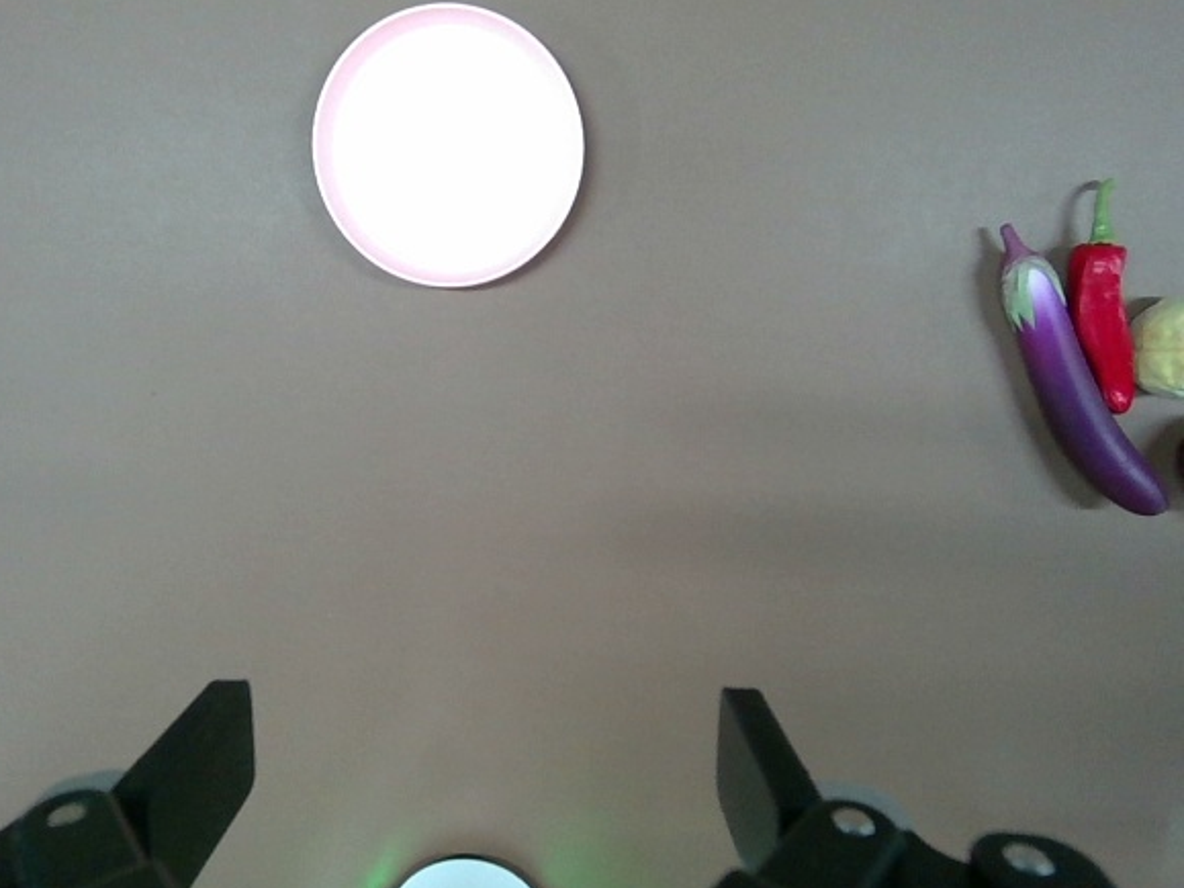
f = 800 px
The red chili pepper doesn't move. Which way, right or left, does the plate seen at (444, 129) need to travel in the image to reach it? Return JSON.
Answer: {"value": "right"}
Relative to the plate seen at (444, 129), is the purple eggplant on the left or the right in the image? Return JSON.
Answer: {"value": "right"}
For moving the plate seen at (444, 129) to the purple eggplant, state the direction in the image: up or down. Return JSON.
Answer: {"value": "down"}
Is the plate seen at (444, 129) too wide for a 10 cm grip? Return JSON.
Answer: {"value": true}
